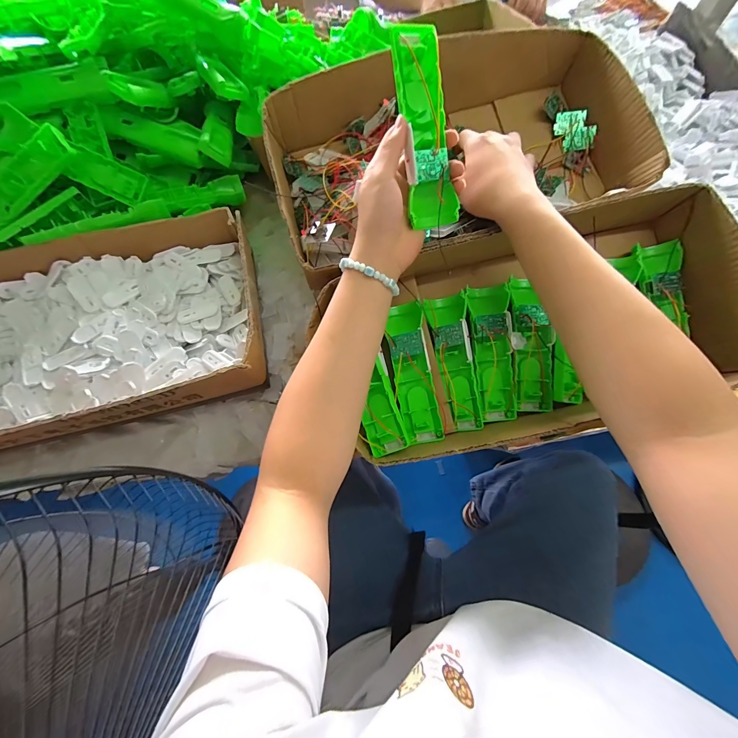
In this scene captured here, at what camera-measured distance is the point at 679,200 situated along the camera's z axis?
0.352 metres

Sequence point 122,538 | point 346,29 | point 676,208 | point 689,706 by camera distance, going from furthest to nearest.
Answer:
point 346,29 → point 676,208 → point 122,538 → point 689,706

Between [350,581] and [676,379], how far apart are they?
0.442 meters

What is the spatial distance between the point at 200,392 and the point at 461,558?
1.481ft

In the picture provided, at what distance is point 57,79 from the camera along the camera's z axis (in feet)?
1.321

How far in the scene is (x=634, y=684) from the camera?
0.744 ft

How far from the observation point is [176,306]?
402 mm

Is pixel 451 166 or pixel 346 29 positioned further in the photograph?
pixel 346 29

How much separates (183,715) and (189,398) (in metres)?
0.258

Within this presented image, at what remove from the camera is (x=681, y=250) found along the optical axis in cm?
37.1

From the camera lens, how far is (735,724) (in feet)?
0.601

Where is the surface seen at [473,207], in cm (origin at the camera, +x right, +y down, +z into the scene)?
(11.0, -16.9, 34.2)

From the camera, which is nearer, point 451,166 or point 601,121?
point 451,166

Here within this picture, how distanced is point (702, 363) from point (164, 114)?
0.681 m

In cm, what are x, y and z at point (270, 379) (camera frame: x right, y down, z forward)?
(-12.1, 1.3, 40.0)

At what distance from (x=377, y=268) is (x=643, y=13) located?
98.2cm

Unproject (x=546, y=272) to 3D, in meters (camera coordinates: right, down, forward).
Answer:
(0.161, -0.087, 0.294)

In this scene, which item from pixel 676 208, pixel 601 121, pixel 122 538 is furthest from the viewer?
pixel 601 121

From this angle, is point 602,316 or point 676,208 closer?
point 602,316

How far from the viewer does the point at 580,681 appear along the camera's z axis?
239mm

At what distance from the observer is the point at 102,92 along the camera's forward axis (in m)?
0.423

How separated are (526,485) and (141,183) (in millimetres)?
790

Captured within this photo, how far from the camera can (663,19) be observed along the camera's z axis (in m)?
0.662
